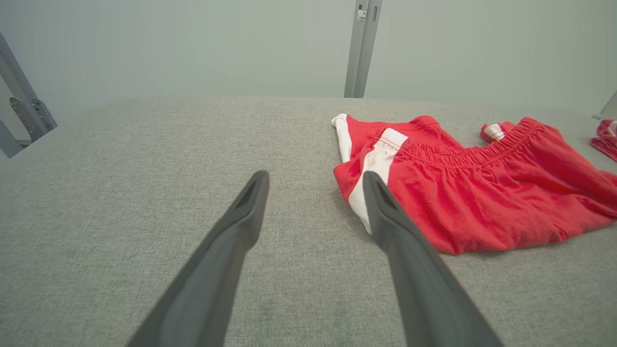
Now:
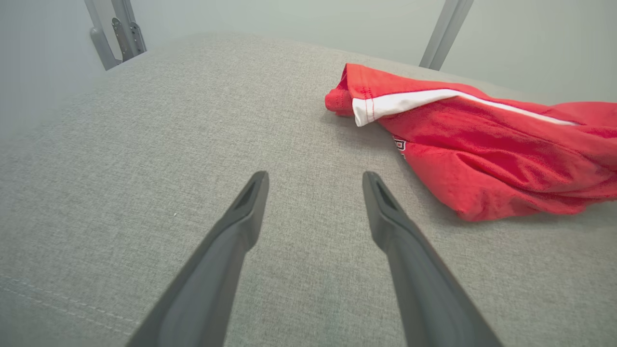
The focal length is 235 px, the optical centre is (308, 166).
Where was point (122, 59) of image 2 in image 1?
[30, 138]
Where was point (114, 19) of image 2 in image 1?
[11, 99]
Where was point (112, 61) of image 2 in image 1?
[14, 146]
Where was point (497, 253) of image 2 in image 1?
hidden
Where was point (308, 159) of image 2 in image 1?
hidden
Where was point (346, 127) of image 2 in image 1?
hidden
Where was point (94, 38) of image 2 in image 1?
out of view
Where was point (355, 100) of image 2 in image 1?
moved
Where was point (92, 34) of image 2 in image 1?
out of view
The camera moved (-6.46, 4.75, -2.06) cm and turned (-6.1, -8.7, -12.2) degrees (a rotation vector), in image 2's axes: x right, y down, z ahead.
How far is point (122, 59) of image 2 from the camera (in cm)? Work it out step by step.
Match in image 1: (30, 138)
Lens distortion: too large to triangulate
Estimated depth ≈ 78.7 cm
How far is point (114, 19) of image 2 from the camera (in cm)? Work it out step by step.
Match in image 1: (11, 99)
Lens distortion: too large to triangulate
Estimated depth ≈ 75.0 cm
